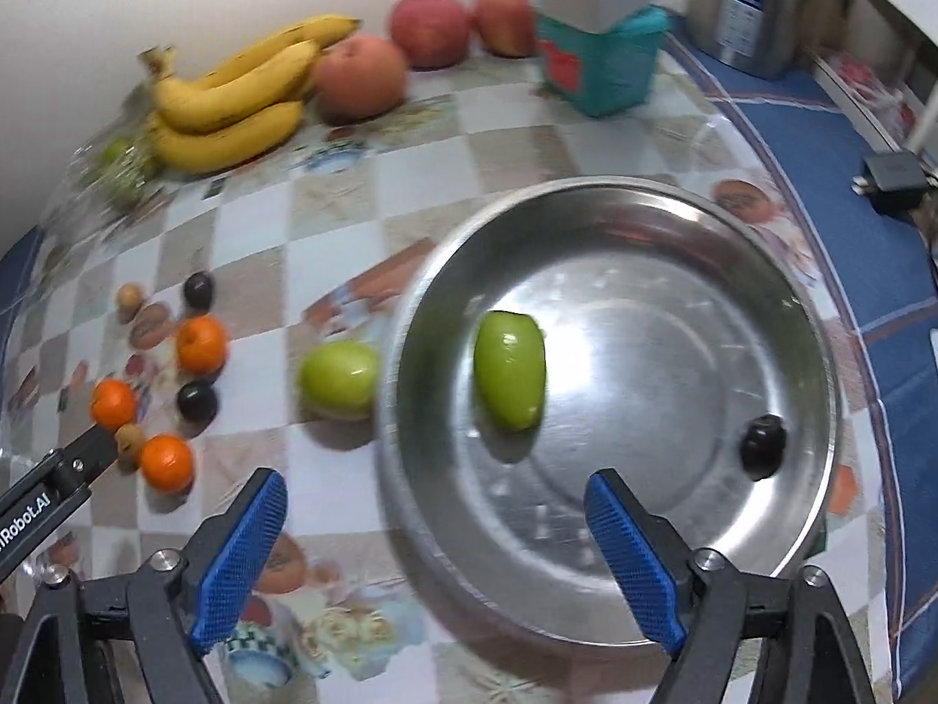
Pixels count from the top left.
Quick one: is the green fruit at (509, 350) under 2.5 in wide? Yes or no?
yes
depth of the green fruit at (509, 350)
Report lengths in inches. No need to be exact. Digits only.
7
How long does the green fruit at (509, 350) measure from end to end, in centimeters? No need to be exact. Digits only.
5
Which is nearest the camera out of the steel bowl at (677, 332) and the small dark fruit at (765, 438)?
small dark fruit
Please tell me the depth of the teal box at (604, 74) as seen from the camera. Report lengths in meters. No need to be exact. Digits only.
0.22
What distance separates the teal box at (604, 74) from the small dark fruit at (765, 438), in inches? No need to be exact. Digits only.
10
